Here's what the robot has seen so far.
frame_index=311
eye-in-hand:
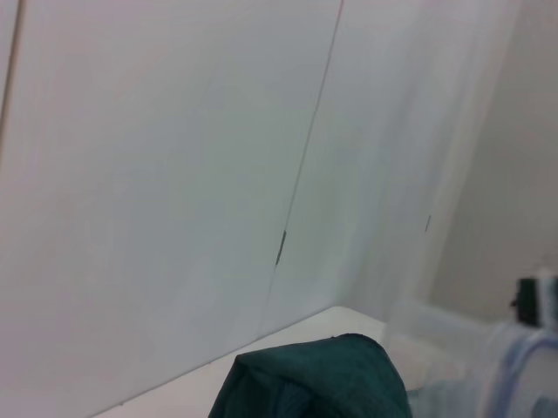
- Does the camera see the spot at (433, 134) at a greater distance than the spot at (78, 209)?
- yep
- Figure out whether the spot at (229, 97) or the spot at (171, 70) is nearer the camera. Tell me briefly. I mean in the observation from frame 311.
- Should be the spot at (171, 70).
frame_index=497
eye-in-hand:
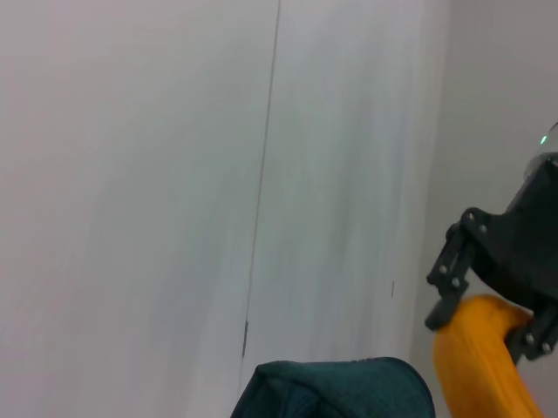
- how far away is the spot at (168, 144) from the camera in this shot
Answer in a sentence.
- Its depth is about 0.478 m.
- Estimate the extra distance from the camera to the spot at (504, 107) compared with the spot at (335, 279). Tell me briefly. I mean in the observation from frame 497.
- Something like 0.617 m.
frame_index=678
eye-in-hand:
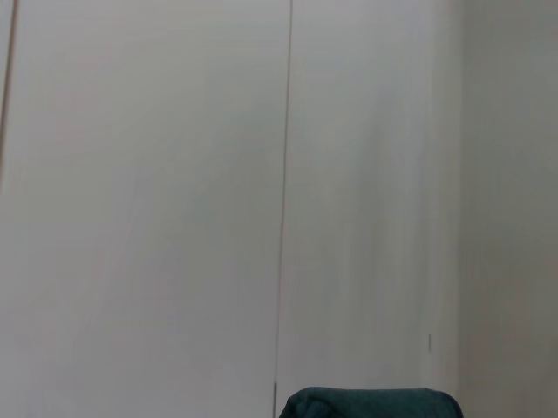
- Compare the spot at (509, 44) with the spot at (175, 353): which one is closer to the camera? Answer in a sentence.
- The spot at (175, 353) is closer.
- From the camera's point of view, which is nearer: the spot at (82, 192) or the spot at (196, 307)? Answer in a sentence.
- It's the spot at (82, 192).
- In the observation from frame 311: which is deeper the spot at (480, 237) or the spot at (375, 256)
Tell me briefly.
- Farther: the spot at (480, 237)
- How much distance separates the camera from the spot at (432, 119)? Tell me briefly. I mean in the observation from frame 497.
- Maybe 1.497 m.
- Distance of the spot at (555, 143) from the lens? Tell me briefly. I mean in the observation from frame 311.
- Maybe 1.432 m.
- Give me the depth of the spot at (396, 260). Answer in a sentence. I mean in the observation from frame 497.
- The spot at (396, 260) sits about 1.296 m away.
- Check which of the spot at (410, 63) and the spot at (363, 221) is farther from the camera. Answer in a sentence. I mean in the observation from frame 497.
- The spot at (410, 63) is the farther one.
